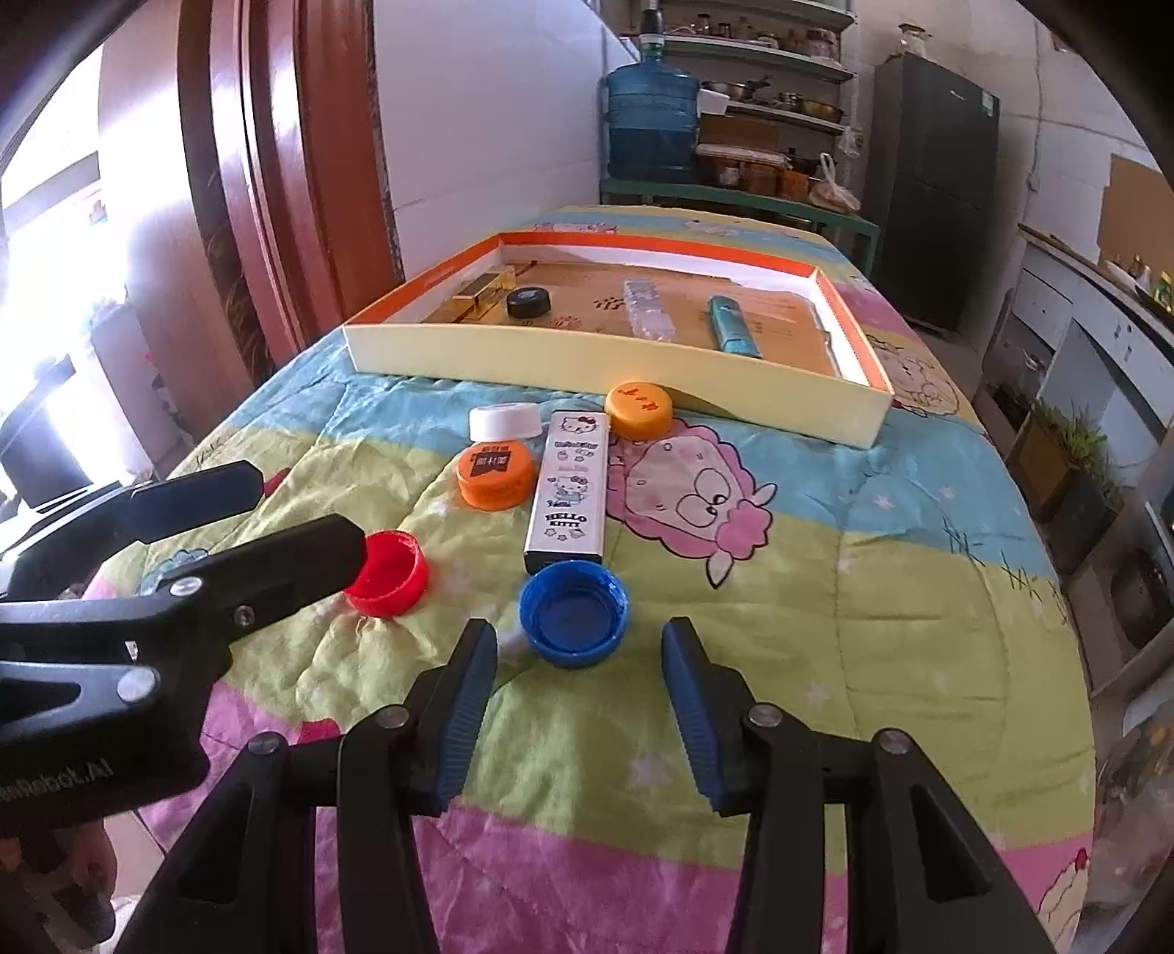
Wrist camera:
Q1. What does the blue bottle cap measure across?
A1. Roughly 3.1 cm.

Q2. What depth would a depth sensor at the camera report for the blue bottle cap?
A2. Roughly 13.2 cm.

